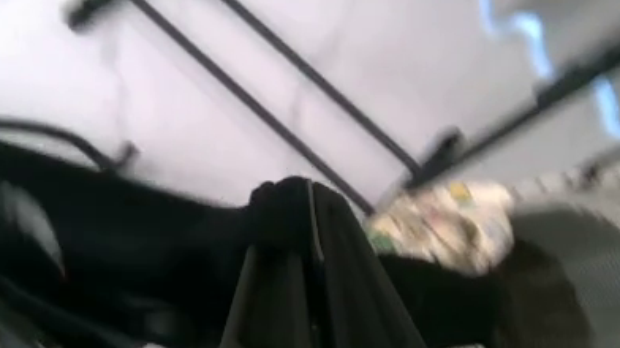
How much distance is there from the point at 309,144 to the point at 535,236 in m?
0.45

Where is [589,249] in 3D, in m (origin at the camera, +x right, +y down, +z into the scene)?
(0.455, 0.124, 0.873)

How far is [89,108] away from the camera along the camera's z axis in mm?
950

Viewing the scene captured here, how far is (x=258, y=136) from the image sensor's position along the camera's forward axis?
103.2 cm

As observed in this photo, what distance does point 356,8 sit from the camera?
3.869 ft

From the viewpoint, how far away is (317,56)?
3.676 feet

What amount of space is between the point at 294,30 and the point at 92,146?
492 millimetres

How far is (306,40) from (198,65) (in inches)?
9.55

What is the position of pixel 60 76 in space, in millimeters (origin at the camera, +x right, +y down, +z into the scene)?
(-481, -189, 953)

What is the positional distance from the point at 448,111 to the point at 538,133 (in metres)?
0.22

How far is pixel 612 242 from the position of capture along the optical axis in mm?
839

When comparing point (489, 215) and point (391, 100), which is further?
point (391, 100)

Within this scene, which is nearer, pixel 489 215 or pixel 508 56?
pixel 489 215

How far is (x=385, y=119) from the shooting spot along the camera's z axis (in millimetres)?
1119

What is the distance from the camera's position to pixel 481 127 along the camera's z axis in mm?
1173

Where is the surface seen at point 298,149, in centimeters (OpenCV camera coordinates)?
(-2.7, -4.9, 104.5)

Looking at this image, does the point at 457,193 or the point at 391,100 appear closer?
the point at 457,193

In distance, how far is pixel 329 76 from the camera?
111.5 cm

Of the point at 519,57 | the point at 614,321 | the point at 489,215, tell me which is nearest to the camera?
the point at 489,215

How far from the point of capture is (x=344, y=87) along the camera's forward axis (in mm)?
1116

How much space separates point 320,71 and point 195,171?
0.35m

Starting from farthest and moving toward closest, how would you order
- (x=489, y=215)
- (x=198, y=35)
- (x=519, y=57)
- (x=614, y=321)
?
(x=519, y=57) → (x=198, y=35) → (x=614, y=321) → (x=489, y=215)

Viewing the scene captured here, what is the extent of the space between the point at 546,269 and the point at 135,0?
953mm
